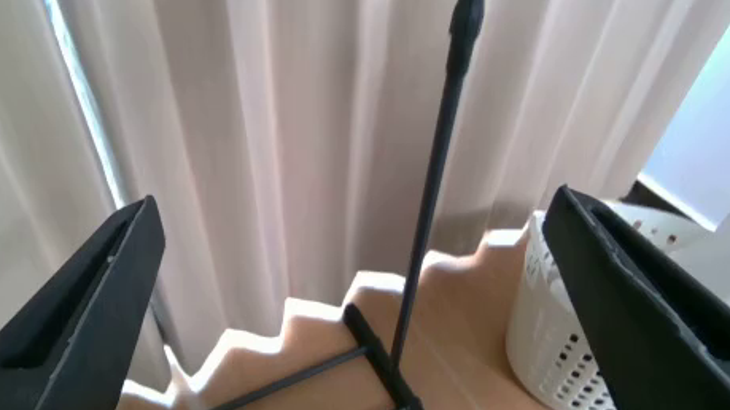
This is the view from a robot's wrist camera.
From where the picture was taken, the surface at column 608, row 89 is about 126.4 cm away.
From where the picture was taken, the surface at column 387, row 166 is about 109.8 cm away.
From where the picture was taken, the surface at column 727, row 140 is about 138.3 cm away.
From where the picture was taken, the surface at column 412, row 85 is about 96.6 cm away.
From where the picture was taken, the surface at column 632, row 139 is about 148.5 cm away.
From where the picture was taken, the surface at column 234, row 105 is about 74.7 cm away.
